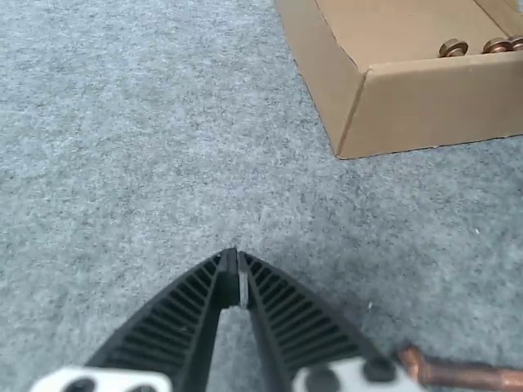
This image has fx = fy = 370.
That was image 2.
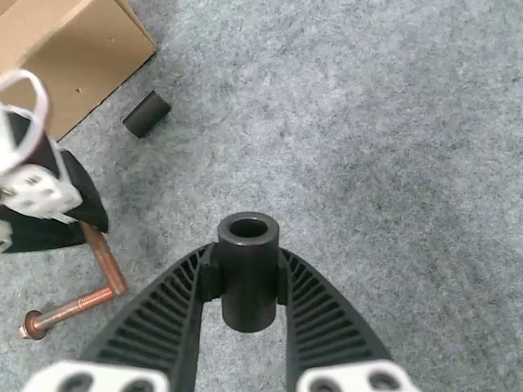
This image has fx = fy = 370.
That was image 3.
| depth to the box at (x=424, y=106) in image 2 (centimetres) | 20.5 |
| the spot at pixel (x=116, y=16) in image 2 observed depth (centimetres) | 30.2 |
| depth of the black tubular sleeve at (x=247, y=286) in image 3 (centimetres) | 11.6 |
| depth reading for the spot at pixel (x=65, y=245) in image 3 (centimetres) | 22.0 |
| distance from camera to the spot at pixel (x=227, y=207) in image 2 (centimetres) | 20.9 |
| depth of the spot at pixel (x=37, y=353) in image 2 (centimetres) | 16.4 |
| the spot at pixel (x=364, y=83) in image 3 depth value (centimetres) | 25.2 |
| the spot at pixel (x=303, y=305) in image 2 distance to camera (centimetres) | 9.7 |
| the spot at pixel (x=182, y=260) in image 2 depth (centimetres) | 19.1 |
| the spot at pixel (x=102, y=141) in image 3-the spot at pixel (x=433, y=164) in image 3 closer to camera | spot at pixel (x=433, y=164) in image 3 |
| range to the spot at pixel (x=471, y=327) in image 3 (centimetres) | 19.7 |
